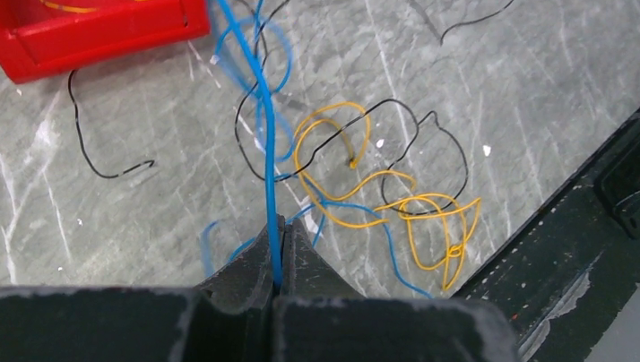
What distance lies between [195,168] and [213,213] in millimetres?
34

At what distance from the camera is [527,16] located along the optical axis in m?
0.396

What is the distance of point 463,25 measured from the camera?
36.5cm

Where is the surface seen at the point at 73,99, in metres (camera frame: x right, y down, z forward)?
(-0.160, -0.053, 0.243)

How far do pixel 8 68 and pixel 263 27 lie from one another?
16.8 cm

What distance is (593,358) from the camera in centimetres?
34.8

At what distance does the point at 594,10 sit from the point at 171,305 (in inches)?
21.49

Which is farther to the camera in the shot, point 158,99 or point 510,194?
point 510,194

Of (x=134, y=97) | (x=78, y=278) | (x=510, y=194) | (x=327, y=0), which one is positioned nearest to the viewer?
(x=78, y=278)

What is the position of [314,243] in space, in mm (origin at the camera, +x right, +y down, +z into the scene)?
(-5, 45, 282)

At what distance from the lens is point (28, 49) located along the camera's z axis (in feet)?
0.666

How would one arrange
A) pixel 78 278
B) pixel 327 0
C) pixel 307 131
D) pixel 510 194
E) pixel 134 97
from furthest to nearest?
pixel 510 194 → pixel 327 0 → pixel 307 131 → pixel 134 97 → pixel 78 278

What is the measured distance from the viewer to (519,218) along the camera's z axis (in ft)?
1.149

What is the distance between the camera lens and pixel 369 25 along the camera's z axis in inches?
12.97

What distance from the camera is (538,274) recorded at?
347 mm

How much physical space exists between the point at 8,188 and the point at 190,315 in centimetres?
25.8

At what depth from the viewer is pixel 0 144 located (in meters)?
0.225

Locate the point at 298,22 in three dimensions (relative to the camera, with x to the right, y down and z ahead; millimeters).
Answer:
(-17, -126, 307)

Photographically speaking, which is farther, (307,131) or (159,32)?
(307,131)

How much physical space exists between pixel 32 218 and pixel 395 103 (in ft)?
0.891

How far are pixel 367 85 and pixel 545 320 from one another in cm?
25.0

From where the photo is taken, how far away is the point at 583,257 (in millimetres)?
366

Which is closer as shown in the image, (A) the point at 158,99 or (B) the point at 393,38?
(A) the point at 158,99
